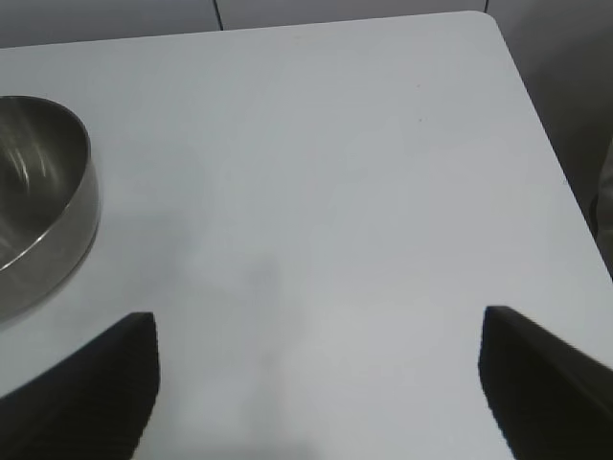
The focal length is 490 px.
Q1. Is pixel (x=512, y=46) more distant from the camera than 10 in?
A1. yes

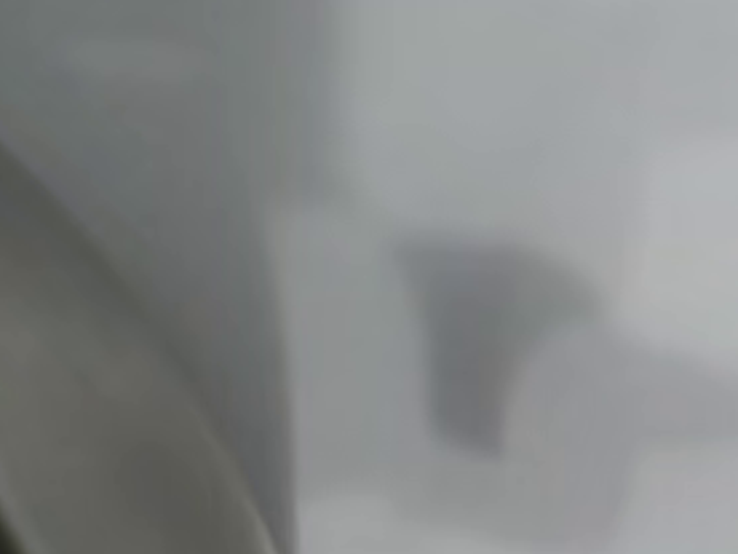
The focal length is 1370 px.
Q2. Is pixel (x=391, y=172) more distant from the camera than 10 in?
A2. no

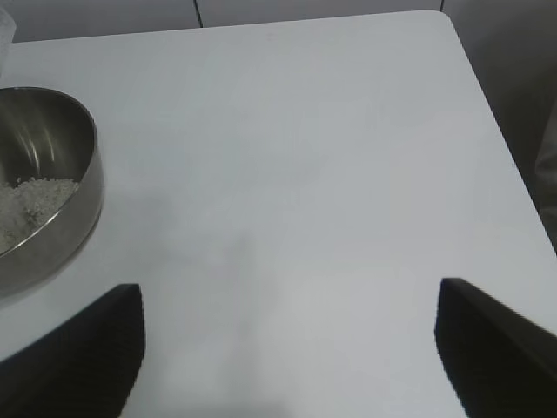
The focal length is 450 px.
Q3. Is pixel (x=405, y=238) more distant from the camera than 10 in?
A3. yes

